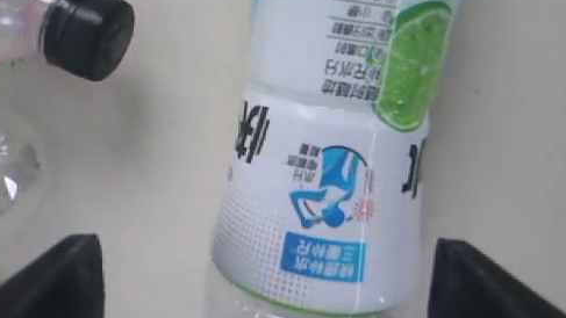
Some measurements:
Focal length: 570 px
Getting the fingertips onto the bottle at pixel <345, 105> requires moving 2 cm right, 2 cm up and 5 cm forward.
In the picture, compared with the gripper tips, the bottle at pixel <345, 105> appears higher.
